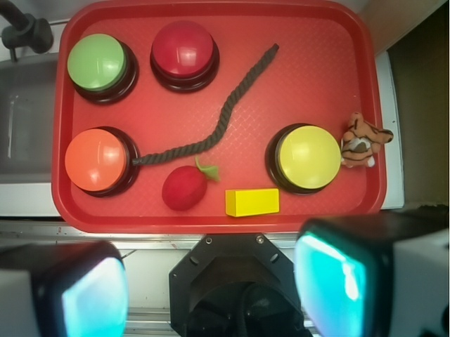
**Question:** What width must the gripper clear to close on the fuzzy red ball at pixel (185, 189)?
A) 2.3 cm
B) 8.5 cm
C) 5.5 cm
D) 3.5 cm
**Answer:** C

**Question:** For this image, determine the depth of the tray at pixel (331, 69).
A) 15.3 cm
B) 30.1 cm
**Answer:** B

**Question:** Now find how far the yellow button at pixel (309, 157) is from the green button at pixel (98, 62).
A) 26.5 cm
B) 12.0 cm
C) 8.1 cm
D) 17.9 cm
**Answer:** A

